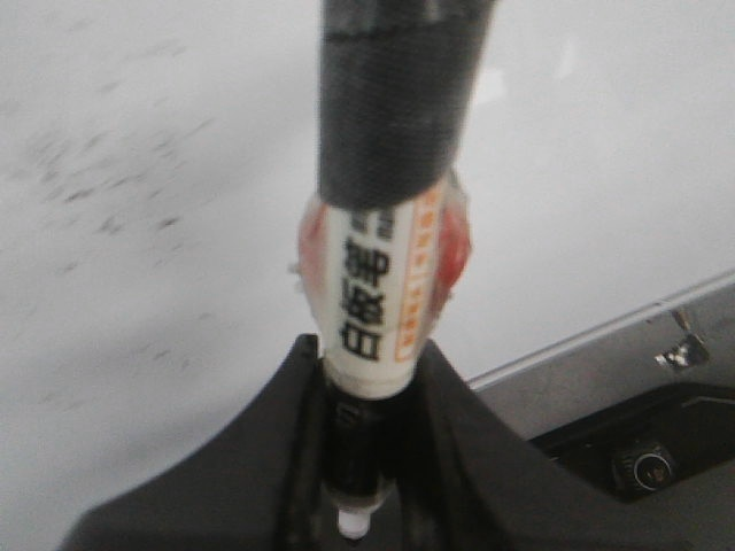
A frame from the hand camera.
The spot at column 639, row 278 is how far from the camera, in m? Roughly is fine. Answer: About 0.33 metres from the camera.
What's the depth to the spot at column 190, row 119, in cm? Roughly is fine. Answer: Estimated at 18 centimetres.
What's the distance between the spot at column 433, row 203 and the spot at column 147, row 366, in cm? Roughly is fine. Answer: It's about 22 centimetres.
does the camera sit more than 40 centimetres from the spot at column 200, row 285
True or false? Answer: False
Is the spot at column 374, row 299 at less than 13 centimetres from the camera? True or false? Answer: True
